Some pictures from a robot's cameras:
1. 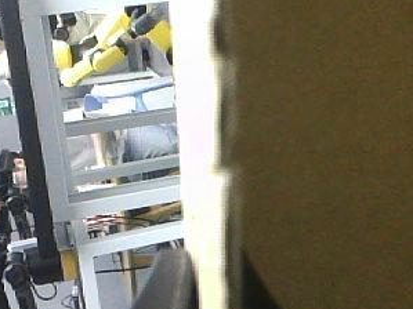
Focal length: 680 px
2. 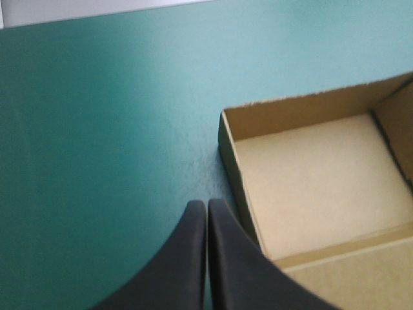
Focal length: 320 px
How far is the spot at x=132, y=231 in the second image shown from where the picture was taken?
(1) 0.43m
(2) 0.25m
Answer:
1
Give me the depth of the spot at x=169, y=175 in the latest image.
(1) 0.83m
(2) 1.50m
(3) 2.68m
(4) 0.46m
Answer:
4
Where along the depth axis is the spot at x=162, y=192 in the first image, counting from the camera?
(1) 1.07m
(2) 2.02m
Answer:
2
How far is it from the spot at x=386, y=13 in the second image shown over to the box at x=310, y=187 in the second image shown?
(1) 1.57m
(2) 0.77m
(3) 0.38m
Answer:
3
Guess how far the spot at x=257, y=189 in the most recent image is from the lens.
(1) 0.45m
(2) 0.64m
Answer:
1
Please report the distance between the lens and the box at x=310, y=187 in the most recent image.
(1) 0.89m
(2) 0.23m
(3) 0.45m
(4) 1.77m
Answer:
3
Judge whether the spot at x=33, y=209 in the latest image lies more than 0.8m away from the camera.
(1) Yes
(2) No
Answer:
2
